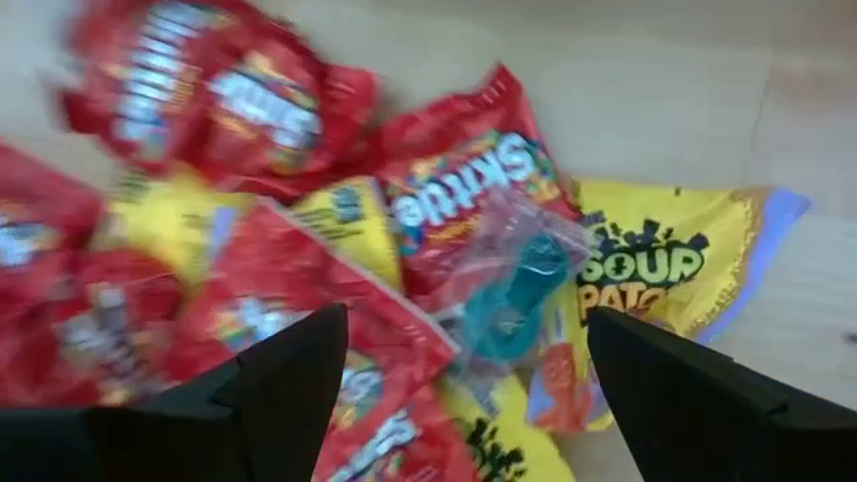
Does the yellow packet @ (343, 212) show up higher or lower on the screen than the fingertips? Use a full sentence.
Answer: In the shot, the yellow packet @ (343, 212) appears higher than the fingertips.
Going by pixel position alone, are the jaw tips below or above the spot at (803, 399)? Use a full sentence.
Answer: The jaw tips appear above the spot at (803, 399) in the photo.
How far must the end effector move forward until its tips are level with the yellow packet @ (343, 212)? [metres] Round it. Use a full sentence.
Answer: Counting only the direction the gripper points, the yellow packet @ (343, 212) is ahead of the jaw tips by 0.05m.
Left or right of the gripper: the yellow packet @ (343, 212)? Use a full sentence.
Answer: Relative to my fingers, the yellow packet @ (343, 212) is on my left.
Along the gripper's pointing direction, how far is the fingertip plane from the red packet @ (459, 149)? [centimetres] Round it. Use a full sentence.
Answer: The along-axis distance from the fingertips to the red packet @ (459, 149) works out to 5cm.
